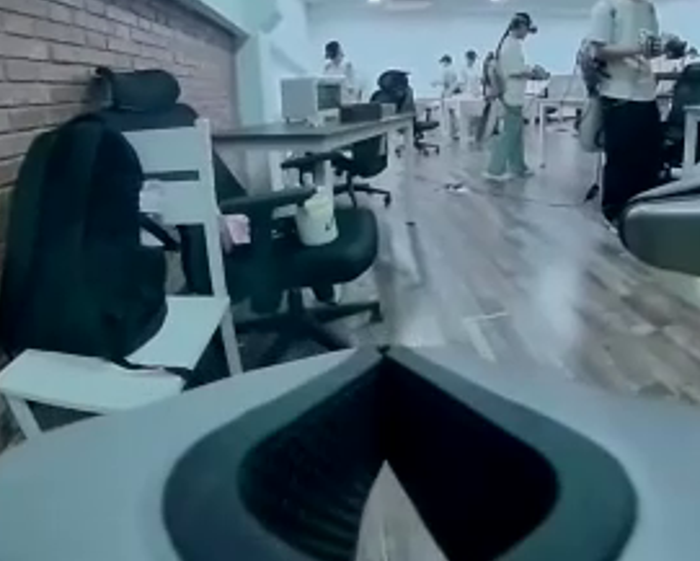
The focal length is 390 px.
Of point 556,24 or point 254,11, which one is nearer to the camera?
point 254,11

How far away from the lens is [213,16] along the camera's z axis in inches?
70.36

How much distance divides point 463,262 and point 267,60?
2204 millimetres

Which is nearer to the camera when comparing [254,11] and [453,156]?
[254,11]

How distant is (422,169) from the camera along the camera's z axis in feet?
13.659

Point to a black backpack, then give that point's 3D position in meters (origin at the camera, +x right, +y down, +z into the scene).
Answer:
[78, 241], at (-0.538, -0.049, 0.701)

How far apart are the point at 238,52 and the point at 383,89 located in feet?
3.797

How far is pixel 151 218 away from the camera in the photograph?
79.0cm

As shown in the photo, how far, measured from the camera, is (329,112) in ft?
6.996

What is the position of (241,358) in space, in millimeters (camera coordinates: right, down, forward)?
(-381, 283, 1413)

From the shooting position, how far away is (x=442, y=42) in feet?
13.946

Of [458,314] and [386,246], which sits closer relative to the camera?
[458,314]

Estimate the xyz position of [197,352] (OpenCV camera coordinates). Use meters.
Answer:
(-0.297, 0.151, 0.773)

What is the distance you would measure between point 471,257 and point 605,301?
72.8 cm

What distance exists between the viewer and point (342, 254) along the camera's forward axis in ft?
3.453

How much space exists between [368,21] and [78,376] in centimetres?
508.9

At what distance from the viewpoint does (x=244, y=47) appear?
2.501 meters

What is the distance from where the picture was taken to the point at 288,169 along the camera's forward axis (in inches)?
54.81
